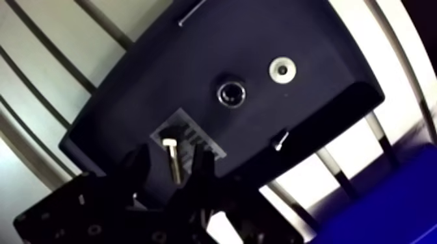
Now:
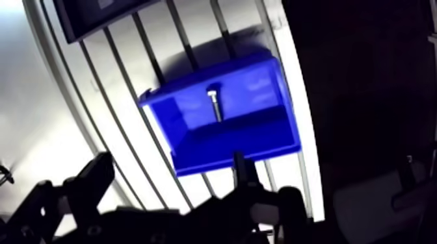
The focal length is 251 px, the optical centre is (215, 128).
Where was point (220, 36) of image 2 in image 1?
[381, 153]
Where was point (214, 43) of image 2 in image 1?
[375, 163]
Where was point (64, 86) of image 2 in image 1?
out of view
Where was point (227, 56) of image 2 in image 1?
[390, 170]
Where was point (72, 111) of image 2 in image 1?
out of view
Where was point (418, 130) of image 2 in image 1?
out of view
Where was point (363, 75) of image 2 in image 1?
hidden
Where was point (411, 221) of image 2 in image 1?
out of view
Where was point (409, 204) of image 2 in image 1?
out of view
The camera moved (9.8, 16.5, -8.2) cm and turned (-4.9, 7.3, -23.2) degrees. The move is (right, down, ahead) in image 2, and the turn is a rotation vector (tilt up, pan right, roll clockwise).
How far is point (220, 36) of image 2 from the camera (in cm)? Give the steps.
Match in image 1: (381, 153)
Lens distortion: too large to triangulate
Depth ≈ 28.0 cm
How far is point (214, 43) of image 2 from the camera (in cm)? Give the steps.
Match in image 1: (375, 163)
Lens distortion: too large to triangulate
Depth ≈ 28.6 cm
